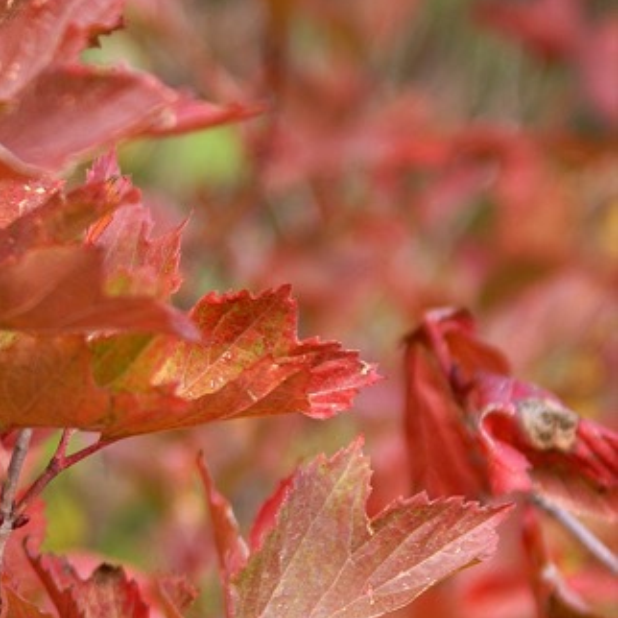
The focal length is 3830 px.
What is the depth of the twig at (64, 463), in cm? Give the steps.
Endpoints: (14, 507), (104, 439)
True size ≈ 2.3 cm
Size in the image = √((104 - 14)² + (507 - 439)²) = 113 px
Distance from the camera = focal length · true size / size in the image = 3830 · 2.3 / 113 = 78.0 cm
